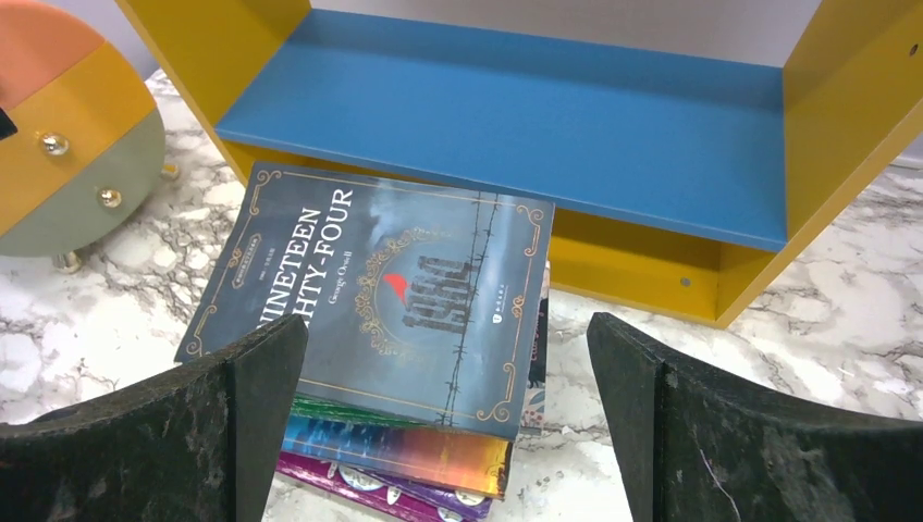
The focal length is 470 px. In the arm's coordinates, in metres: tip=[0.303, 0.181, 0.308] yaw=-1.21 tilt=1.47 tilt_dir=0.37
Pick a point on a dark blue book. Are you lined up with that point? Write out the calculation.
Dark blue book: at (402, 261)
Going straight down, the gripper lands at: (468, 427)
Error right in the picture: about -0.039 m
Error up in the picture: about 0.098 m
Picture right, in the arm's axes = (cos(yaw), sin(yaw)) = (cos(-1.21), sin(-1.21)) = (0.353, -0.936)
Picture up, in the arm's axes = (-sin(yaw), cos(yaw)) = (0.936, 0.353)
Move = error right * picture right + error up * picture up = -0.039 * (0.353, -0.936) + 0.098 * (0.936, 0.353) = (0.078, 0.071) m
Goal = tip + move = (0.303, 0.181) + (0.078, 0.071) = (0.381, 0.252) m
Distance to move = sqrt(0.078^2 + 0.071^2) = 0.105 m
Lined up (within 0.02 m)? 0.105 >= 0.02, so no
